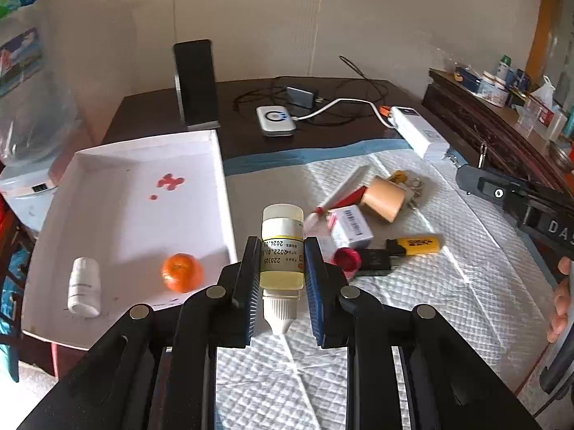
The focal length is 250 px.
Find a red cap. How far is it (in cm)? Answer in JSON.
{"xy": [347, 260], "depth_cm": 23.6}
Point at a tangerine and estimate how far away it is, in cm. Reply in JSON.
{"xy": [182, 272], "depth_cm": 21.3}
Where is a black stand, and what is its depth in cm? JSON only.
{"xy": [196, 83], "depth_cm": 41.5}
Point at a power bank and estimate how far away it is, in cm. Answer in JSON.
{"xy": [421, 136], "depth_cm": 42.5}
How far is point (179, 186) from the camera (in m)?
0.334
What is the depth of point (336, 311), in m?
0.073
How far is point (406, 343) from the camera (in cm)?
6.1
